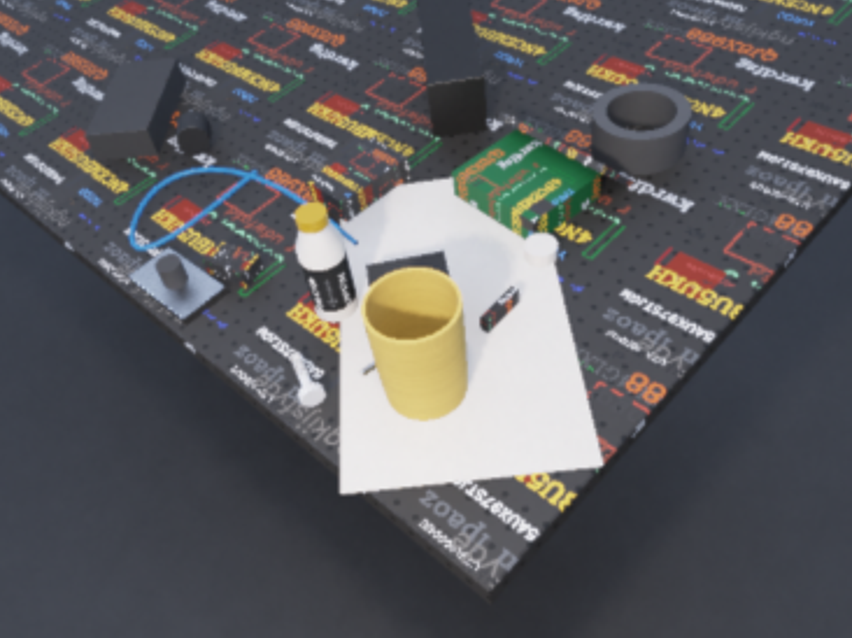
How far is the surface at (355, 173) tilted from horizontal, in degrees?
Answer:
0°
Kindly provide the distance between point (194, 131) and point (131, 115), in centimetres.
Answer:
10.4 centimetres
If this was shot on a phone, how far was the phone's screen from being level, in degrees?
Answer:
42°
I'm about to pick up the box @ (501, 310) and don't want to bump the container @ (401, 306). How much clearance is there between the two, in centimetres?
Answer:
4.4 centimetres
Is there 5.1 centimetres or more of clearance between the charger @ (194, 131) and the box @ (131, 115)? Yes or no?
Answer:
no
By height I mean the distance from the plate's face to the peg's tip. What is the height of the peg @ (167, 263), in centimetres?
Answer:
2.7 centimetres
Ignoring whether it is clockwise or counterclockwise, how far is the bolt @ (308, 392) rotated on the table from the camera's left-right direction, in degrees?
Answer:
66°
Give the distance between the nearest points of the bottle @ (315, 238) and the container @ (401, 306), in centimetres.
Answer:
8.1 centimetres
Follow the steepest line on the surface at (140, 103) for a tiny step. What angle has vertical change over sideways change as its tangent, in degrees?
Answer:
1°
